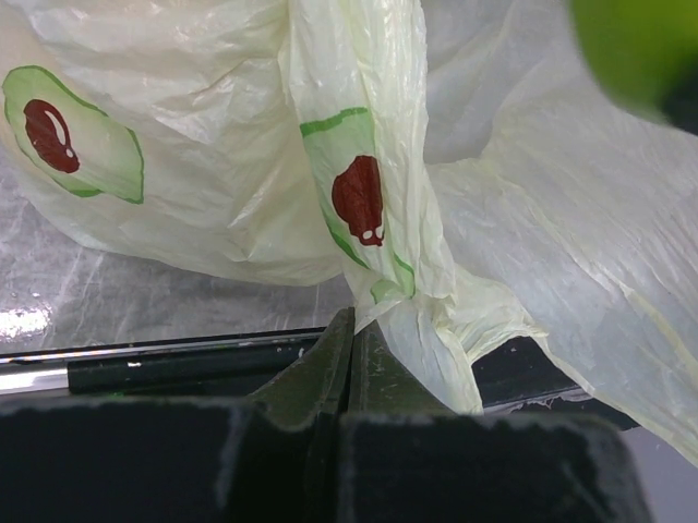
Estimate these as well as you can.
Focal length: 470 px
What depth does the camera see pixel 61,269 at?
It's roughly 22.3 centimetres from the lens.
Give the depth of pixel 48,323 relative to the camera.
Looks like 22.5 centimetres.
Pixel 333,133 is how far from the camera?
10.7 centimetres or so.
